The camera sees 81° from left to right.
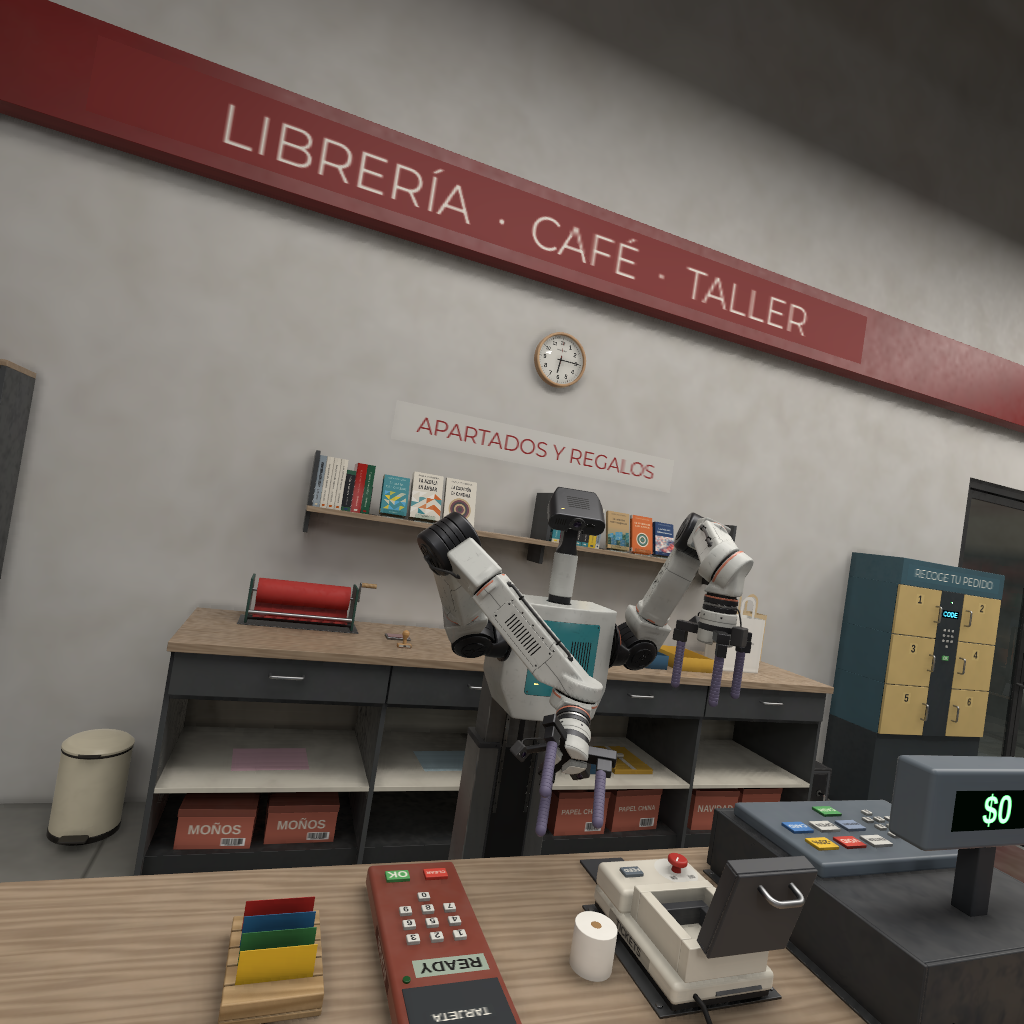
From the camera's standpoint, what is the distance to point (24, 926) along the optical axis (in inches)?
29.64

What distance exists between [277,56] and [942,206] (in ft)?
14.846

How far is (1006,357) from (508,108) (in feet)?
13.941

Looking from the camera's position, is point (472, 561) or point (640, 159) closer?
point (472, 561)

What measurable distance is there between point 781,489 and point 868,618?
1043 millimetres

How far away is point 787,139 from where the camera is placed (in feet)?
12.643

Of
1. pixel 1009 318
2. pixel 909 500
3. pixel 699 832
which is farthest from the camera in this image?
pixel 1009 318

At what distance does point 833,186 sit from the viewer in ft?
13.117

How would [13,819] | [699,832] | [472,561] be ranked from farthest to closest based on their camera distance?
[699,832]
[13,819]
[472,561]

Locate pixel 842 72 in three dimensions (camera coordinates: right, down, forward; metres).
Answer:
(2.213, -2.943, 3.994)

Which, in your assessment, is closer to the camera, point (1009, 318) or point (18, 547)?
point (18, 547)

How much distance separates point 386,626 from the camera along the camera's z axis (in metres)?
2.993

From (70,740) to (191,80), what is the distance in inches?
110.85

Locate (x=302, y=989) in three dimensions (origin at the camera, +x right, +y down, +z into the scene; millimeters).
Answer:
(-243, 553, 691)

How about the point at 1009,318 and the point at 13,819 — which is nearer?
the point at 13,819

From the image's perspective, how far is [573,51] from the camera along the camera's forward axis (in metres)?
3.322

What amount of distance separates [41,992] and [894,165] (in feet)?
18.400

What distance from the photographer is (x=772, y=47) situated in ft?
12.434

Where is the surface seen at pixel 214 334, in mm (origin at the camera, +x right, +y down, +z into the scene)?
(-1372, -819, 2752)

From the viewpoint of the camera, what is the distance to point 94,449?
8.546 feet

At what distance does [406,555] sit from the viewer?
10.133 ft

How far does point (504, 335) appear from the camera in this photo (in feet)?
10.613

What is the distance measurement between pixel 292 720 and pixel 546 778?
7.771 ft
